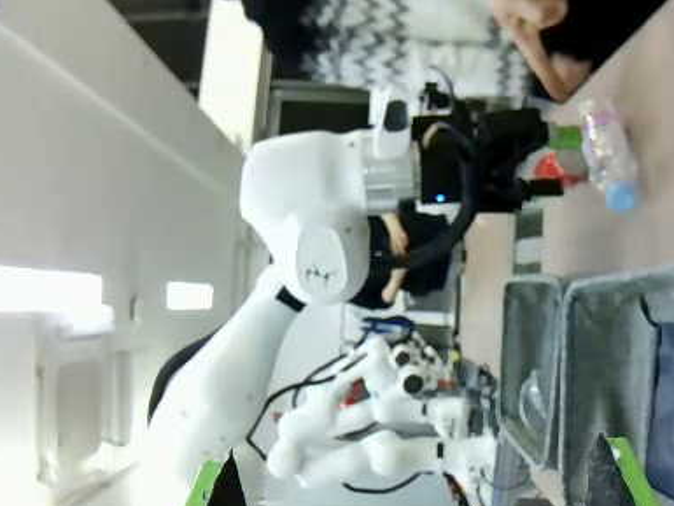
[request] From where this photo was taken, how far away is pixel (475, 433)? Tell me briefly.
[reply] 7.1 ft, roughly.
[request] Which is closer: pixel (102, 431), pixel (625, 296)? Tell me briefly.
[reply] Looks like pixel (625, 296).
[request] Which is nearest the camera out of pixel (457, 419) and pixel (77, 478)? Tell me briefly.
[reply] Going with pixel (457, 419).
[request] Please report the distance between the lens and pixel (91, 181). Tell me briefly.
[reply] 10.2 ft.
